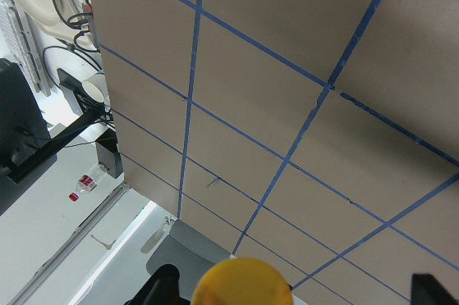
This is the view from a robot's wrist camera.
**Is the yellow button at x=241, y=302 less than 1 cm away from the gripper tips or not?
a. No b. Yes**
a. No

